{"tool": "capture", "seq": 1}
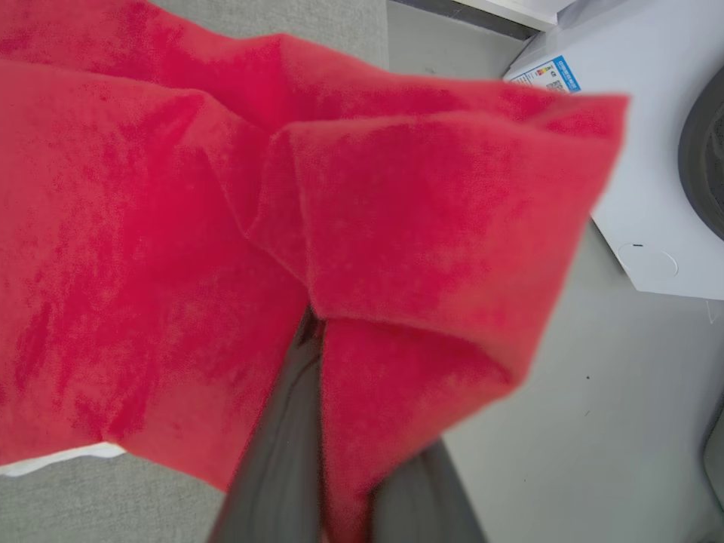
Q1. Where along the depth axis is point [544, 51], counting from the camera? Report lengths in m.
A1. That's 0.601 metres.

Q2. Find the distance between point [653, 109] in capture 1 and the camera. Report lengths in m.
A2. It's roughly 0.518 metres from the lens.

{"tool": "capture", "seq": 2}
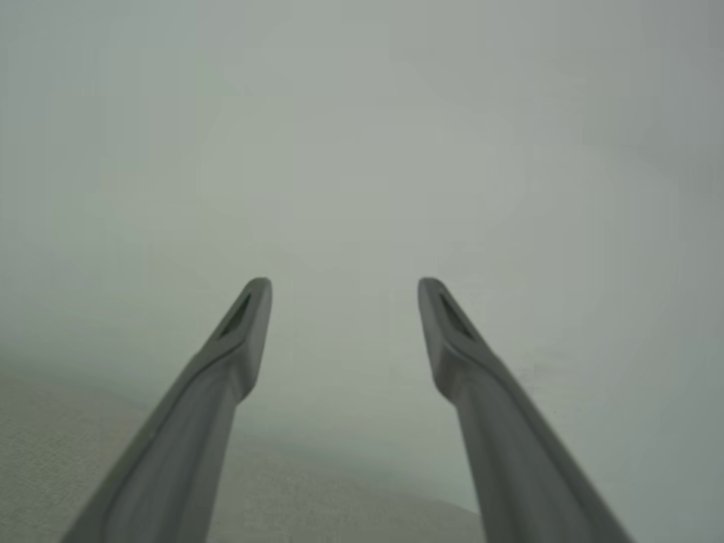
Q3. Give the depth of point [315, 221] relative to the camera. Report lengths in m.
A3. Depth: 0.513 metres.

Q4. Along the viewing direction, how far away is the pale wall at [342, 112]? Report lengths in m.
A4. Roughly 0.483 metres from the viewpoint.

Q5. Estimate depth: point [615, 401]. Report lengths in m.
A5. About 0.559 metres.

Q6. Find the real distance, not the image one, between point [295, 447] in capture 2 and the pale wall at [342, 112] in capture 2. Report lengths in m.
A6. About 0.511 metres.

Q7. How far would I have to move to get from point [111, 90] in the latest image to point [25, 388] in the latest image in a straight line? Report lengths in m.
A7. I'd say 0.400 metres.

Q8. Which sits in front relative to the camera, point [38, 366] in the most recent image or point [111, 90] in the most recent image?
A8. Going with point [111, 90] in the most recent image.

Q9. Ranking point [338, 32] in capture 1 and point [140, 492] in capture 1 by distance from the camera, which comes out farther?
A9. point [338, 32] in capture 1

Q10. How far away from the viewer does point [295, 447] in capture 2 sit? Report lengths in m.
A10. Its depth is about 0.589 metres.

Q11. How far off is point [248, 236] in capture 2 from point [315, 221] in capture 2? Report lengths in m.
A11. ~0.100 metres

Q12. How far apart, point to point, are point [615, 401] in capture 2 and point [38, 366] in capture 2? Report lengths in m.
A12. About 0.916 metres.

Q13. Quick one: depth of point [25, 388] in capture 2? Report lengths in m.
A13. I'd estimate 0.388 metres.

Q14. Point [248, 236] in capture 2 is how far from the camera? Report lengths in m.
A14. It's about 0.519 metres away.

